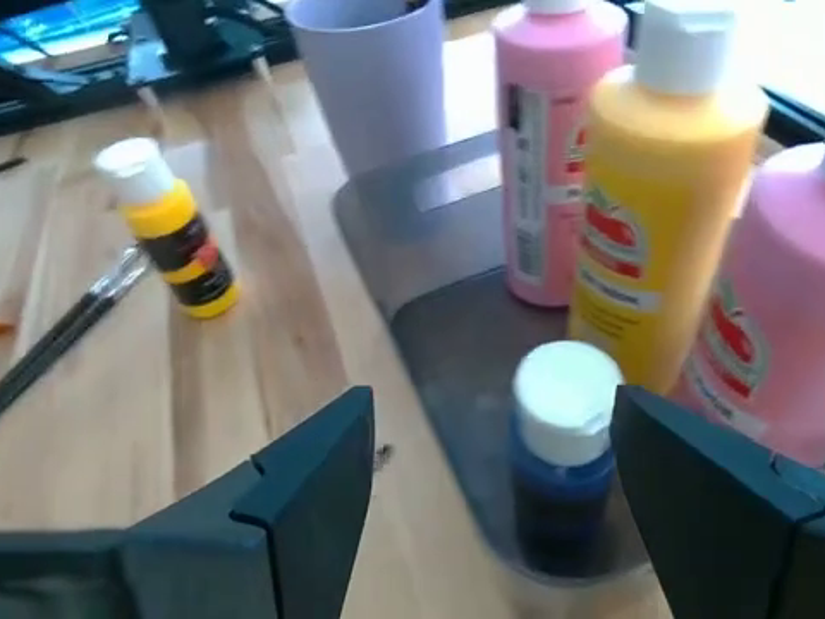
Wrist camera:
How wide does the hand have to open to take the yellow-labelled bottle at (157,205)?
About 1.2in
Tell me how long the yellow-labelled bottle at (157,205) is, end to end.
About 3.9in
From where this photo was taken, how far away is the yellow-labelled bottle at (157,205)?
About 10.3in
